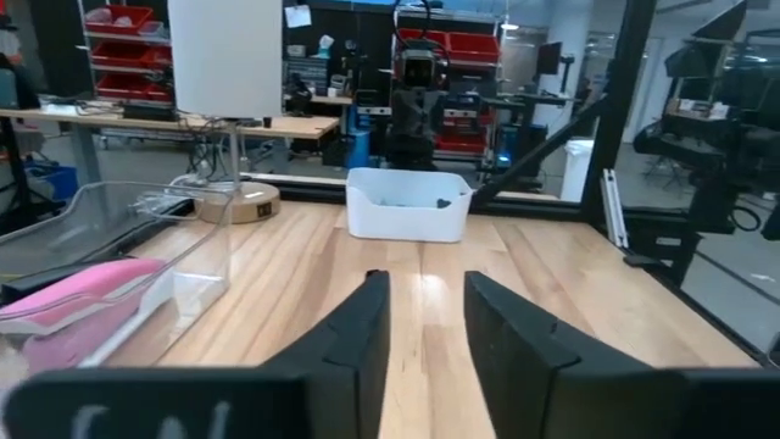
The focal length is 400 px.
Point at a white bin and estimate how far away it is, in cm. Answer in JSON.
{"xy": [394, 212], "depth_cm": 59.9}
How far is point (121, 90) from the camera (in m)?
4.679
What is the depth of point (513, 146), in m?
4.151
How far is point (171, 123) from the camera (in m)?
2.057
